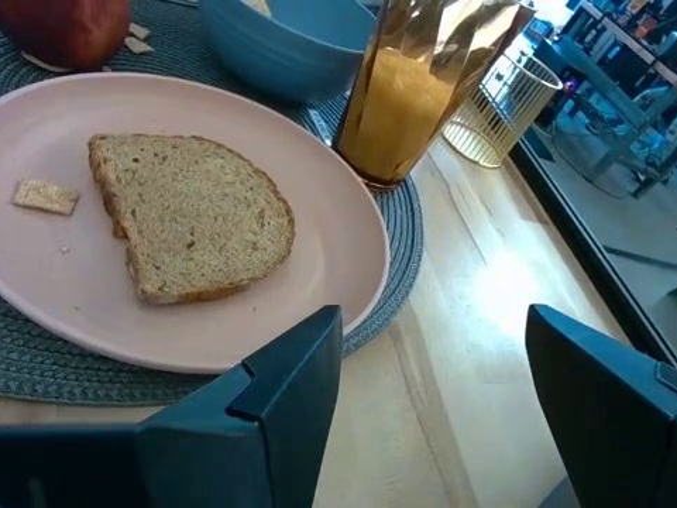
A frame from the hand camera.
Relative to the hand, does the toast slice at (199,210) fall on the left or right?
Left.
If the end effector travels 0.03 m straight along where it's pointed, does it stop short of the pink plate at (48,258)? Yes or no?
Yes.
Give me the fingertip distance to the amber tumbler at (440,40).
22.6 cm.
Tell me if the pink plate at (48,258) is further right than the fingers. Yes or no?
No.
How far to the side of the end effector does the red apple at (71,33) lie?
19.9 cm left.
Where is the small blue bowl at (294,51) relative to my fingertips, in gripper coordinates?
8.7 cm left; 7.5 cm up; 24.9 cm forward.
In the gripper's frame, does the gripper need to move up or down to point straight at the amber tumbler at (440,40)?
Up.
